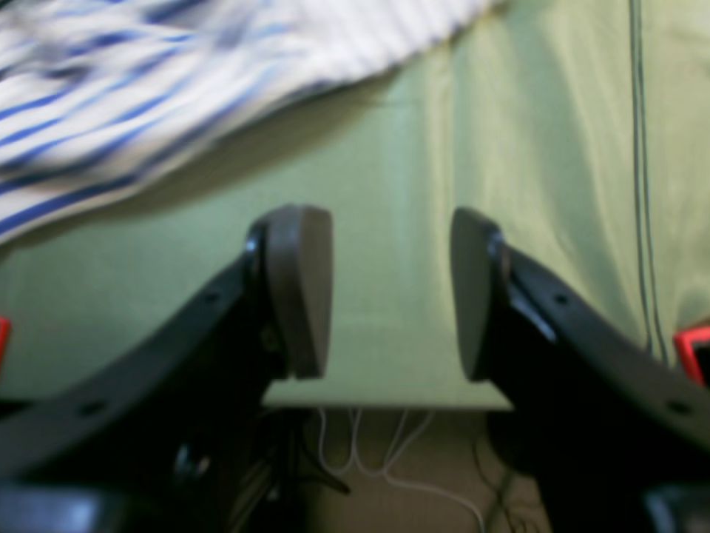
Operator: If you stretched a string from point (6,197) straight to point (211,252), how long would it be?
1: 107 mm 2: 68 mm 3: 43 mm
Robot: 1
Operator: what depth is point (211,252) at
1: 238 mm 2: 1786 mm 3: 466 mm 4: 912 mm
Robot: 1
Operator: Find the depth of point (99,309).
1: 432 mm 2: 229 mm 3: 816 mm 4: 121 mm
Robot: 2
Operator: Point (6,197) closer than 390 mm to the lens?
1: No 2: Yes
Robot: 2
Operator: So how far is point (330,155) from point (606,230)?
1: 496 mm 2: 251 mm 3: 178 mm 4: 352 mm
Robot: 3
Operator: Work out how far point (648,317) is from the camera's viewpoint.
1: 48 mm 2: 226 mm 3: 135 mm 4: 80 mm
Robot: 2
